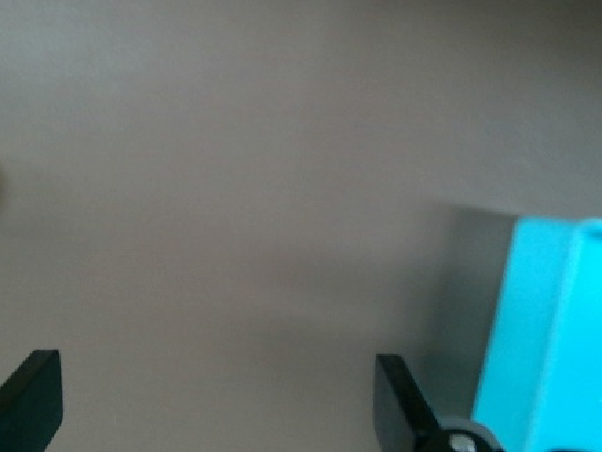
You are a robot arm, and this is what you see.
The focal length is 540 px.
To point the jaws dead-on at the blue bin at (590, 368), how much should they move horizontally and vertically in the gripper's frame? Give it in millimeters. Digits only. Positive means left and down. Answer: [-303, 146]
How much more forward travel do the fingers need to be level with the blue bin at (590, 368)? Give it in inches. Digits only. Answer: 11.0
